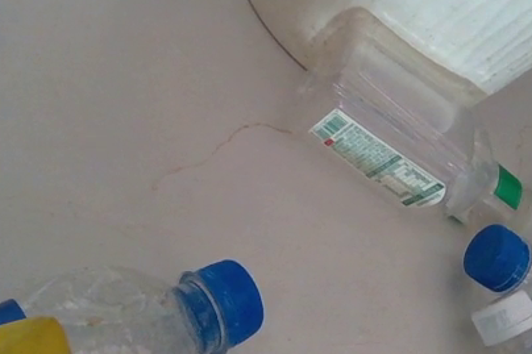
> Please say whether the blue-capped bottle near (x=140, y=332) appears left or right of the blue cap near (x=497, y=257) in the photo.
Left.
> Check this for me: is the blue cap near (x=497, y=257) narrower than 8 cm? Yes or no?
Yes.
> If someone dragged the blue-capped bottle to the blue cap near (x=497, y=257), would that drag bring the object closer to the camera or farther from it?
Farther.
